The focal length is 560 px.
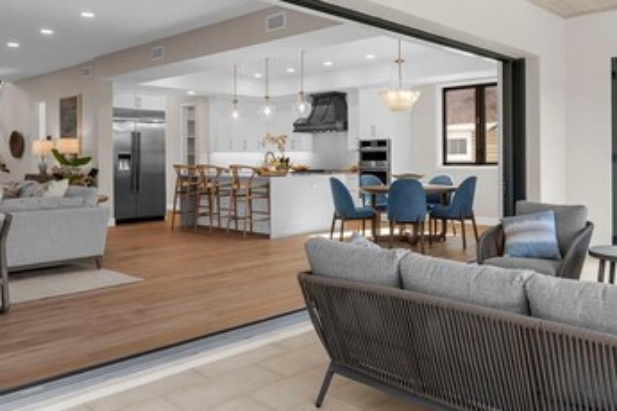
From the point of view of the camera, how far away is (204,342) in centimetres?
347

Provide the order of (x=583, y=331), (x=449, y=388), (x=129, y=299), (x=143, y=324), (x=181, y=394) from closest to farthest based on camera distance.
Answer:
(x=583, y=331) < (x=449, y=388) < (x=181, y=394) < (x=143, y=324) < (x=129, y=299)

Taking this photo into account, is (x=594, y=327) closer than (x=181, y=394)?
Yes

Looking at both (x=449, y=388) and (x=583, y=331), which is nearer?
(x=583, y=331)

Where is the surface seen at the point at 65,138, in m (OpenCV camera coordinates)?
(-4.60, -1.31, 11.23)

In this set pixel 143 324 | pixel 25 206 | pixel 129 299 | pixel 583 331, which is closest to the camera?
pixel 583 331

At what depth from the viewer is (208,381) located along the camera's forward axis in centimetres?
301

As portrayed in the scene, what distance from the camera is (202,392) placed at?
2.87 m

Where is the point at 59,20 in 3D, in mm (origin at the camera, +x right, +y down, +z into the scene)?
(-3135, -2376, 7389)

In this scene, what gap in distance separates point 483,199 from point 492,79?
2.13 m

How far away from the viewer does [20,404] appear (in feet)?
8.92

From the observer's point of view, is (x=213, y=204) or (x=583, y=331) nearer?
(x=583, y=331)

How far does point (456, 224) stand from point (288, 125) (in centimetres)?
502

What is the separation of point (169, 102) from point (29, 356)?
10.2 m

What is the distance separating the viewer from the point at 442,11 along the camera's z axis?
437 cm

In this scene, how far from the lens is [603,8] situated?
5712mm

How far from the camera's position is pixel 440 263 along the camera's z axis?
2.18m

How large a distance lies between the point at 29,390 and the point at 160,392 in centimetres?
58

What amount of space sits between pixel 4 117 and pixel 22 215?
29.9 ft

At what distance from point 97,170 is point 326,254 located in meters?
8.43

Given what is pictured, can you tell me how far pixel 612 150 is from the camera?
5.88 metres

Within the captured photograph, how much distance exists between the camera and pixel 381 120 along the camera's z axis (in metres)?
10.9

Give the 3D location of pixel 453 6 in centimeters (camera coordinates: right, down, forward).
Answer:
(121, -166, 450)
